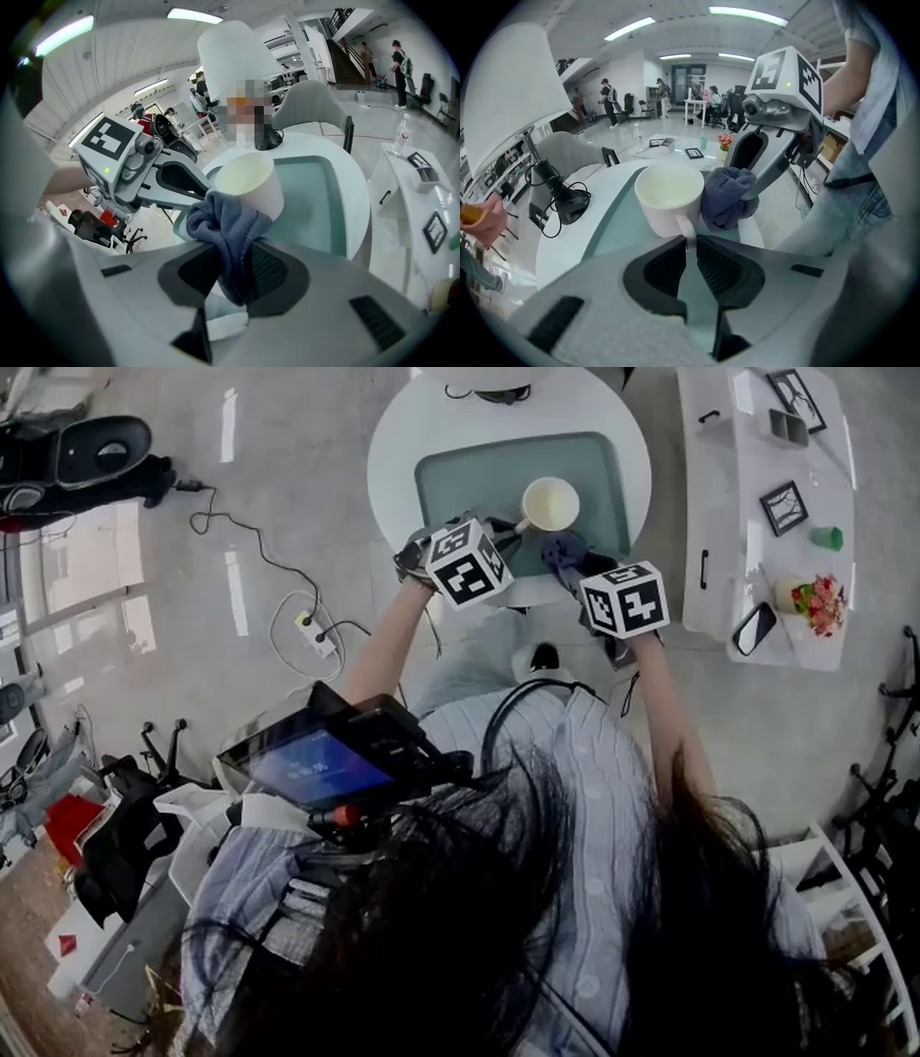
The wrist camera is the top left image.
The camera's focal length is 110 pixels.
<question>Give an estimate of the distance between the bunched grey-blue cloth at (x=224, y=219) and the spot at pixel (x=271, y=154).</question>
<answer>About 267 mm, straight-line.</answer>
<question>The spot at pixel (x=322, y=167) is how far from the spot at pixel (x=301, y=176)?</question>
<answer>They're about 50 mm apart.</answer>
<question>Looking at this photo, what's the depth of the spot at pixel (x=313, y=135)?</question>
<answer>That's 277 mm.</answer>
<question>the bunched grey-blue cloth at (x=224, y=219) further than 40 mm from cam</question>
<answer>yes</answer>
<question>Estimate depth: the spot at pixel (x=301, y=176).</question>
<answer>The depth is 204 mm.</answer>
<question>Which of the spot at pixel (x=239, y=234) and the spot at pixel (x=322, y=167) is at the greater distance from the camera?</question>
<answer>I think the spot at pixel (x=322, y=167).</answer>
